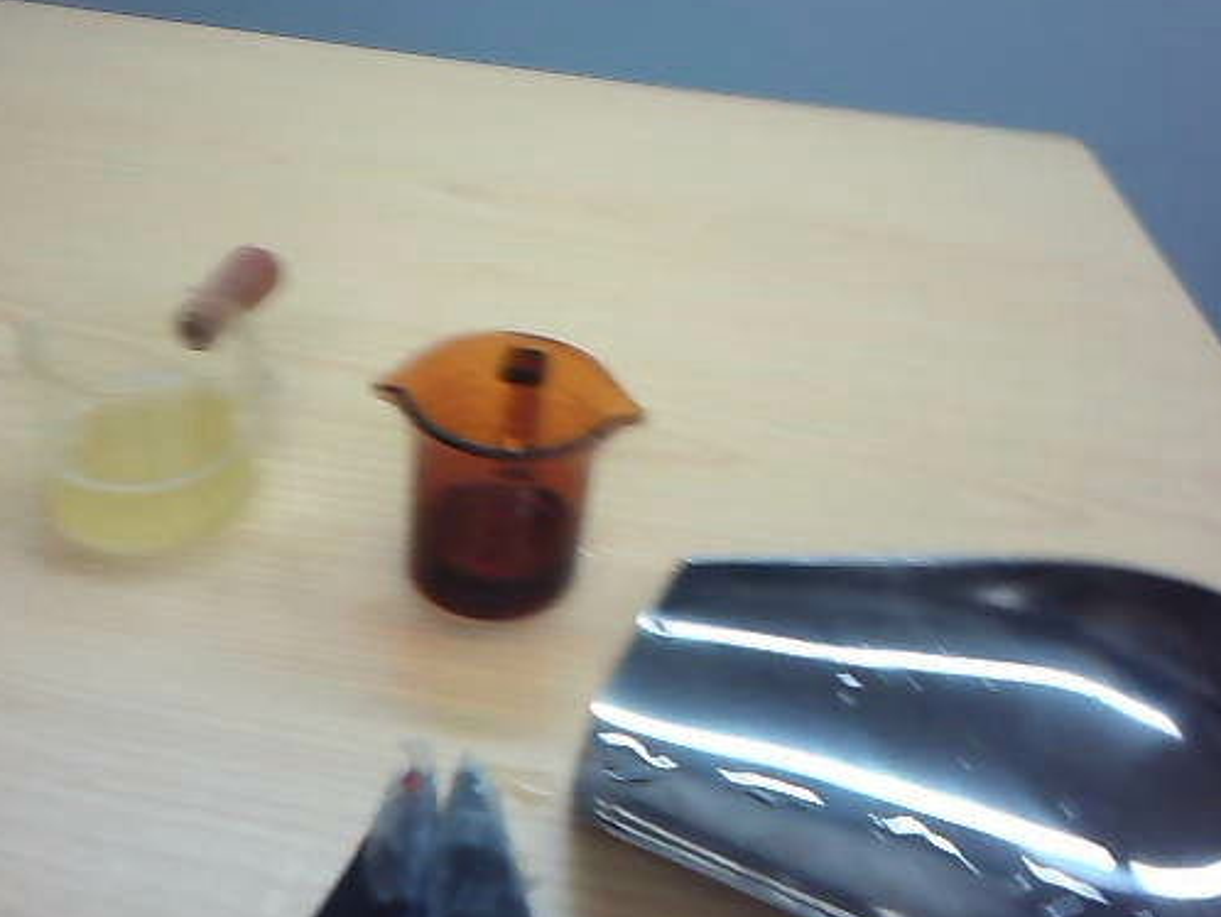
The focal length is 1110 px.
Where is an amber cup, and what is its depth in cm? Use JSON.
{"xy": [506, 471], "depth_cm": 27.5}
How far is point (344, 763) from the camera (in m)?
0.265
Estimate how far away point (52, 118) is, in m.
0.571
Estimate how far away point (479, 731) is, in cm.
27.6
